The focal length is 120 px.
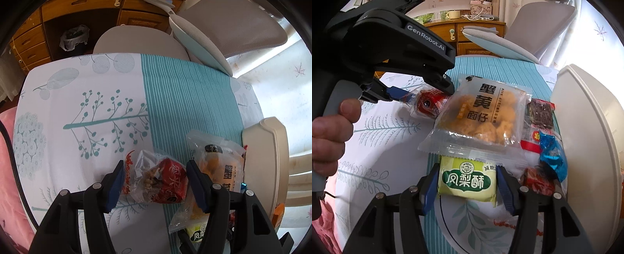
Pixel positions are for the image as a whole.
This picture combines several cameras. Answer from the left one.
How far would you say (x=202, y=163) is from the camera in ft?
0.420

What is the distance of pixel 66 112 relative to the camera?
0.113m

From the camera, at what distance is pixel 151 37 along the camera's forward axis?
48.0 centimetres

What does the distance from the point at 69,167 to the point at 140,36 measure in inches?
24.92

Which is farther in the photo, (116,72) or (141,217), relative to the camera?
(116,72)

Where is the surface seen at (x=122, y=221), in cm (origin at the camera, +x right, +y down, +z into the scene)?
(-3.8, 10.3, 10.7)

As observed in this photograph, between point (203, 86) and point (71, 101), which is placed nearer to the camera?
point (71, 101)

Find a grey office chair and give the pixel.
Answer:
(230, 29)

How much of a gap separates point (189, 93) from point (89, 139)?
0.159 meters

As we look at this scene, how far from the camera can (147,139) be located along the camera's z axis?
0.464ft

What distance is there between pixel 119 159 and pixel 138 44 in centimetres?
53.9

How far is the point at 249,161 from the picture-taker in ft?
0.646

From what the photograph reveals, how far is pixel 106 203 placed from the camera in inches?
2.48

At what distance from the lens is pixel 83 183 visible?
10.4 cm

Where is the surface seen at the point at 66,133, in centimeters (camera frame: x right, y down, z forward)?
(-10.1, 0.1, 10.9)

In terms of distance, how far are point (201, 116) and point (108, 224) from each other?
199mm

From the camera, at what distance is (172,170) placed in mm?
109

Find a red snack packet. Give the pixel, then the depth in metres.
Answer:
(159, 181), 0.105 metres

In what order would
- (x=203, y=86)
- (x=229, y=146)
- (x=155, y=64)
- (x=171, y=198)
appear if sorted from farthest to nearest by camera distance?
1. (x=203, y=86)
2. (x=155, y=64)
3. (x=229, y=146)
4. (x=171, y=198)
